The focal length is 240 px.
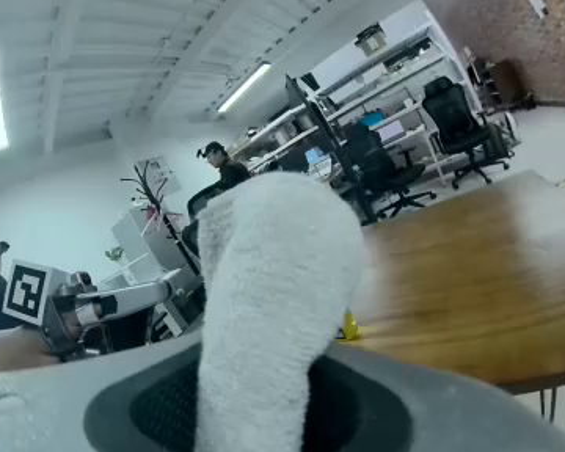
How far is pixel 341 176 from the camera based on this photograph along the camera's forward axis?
9.363 feet

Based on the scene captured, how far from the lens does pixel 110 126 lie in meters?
2.622

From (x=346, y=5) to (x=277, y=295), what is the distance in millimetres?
4069

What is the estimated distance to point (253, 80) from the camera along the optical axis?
3.031m

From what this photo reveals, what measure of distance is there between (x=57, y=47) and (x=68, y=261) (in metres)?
2.060

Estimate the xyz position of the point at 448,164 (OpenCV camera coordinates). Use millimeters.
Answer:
(2158, -774, 2745)

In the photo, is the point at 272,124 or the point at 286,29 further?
the point at 272,124

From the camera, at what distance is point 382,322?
1.280 feet

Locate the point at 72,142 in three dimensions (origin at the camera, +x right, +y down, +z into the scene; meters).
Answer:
(-2.690, -1.083, 2.279)

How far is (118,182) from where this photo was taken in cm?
260.5

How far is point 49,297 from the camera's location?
0.176 meters

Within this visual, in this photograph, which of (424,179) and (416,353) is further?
(424,179)

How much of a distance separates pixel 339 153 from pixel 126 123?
297.3 cm

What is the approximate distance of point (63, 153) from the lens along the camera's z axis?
216.4 cm

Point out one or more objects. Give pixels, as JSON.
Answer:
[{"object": "white cloth", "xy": [269, 269]}]

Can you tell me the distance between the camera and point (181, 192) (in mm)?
3127

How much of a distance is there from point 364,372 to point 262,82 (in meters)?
4.618

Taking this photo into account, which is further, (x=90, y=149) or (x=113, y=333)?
(x=90, y=149)
